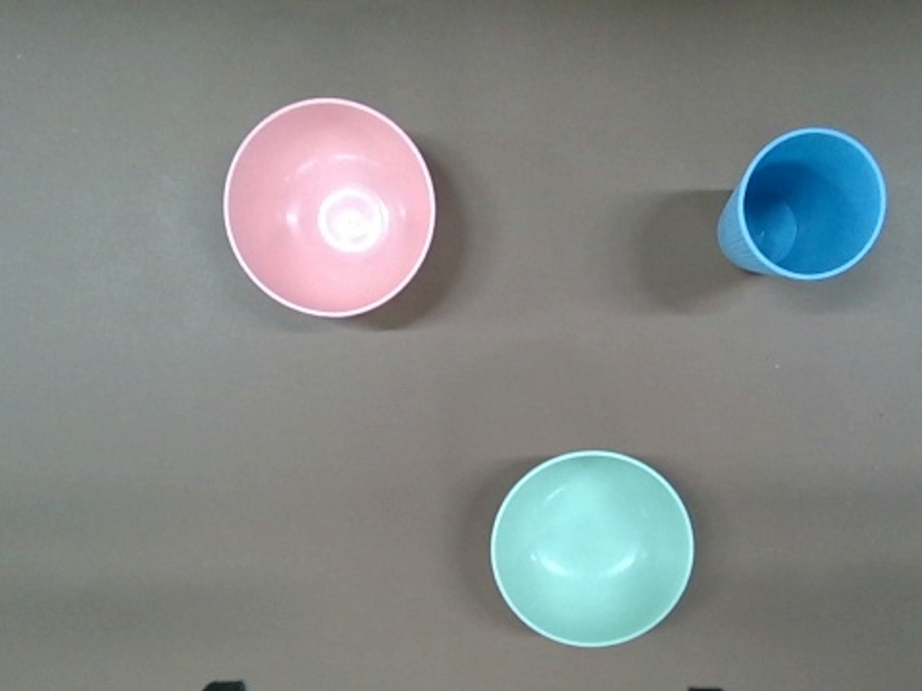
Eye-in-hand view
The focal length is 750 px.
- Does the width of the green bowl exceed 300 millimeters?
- no
